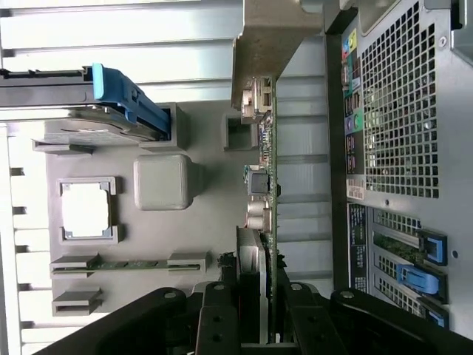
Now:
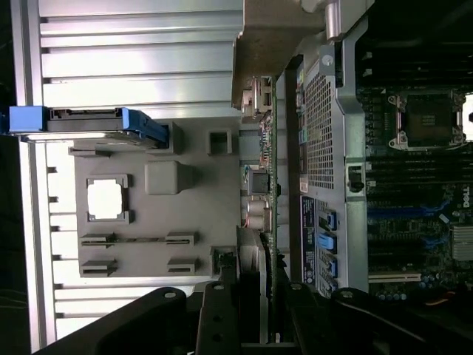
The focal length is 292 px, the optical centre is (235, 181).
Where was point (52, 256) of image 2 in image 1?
[19, 285]
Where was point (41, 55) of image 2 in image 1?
[1, 19]
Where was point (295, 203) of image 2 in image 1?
[340, 212]
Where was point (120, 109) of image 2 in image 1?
[91, 68]
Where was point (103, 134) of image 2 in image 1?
[67, 111]
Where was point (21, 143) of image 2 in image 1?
out of view
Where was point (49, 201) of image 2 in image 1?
[14, 213]
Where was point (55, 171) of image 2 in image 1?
[22, 173]
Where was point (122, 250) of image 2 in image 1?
[109, 278]
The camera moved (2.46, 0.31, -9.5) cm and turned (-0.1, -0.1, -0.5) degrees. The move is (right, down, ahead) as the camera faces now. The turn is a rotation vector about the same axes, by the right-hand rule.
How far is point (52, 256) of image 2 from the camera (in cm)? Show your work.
Match in image 1: (19, 285)
Lens distortion: small
With the camera's turn undone = (19, 285) rotated by (0.1, 0.1, 0.5) degrees = (19, 282)
Disparity in x = 19 - 52 = -33 px
Pixels from centre = 19 - 235 = -216 px
Depth = (focal length · move right - pixels from centre · move ahead) / disparity = (292 · 2.46 - (-216) · (-9.5)) / (-33) = (718.32 - 2052) / (-33) = -1333.68 / (-33) = 40.4 cm
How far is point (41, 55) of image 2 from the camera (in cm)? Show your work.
Match in image 1: (1, 19)
Lens distortion: small
With the camera's turn undone = (1, 19) rotated by (0.1, 0.1, 0.5) degrees = (3, 17)
Disparity in x = 3 - 41 = -38 px
Pixels from centre = 3 - 235 = -232 px
Depth = (focal length · move right - pixels from centre · move ahead) / disparity = (292 · 2.46 - (-232) · (-9.5)) / (-38) = (718.32 - 2204) / (-38) = -1485.68 / (-38) = 39.1 cm
